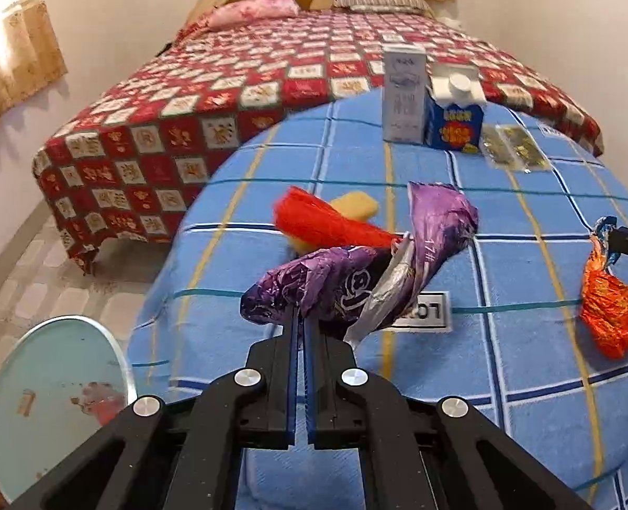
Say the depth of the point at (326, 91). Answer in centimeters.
60.0 centimeters
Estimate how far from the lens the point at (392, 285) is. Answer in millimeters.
142 millimeters
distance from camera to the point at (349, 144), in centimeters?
40.7 centimeters
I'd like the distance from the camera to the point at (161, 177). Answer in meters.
0.769 meters
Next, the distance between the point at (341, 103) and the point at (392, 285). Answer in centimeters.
42.3 centimeters
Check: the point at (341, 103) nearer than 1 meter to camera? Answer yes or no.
yes
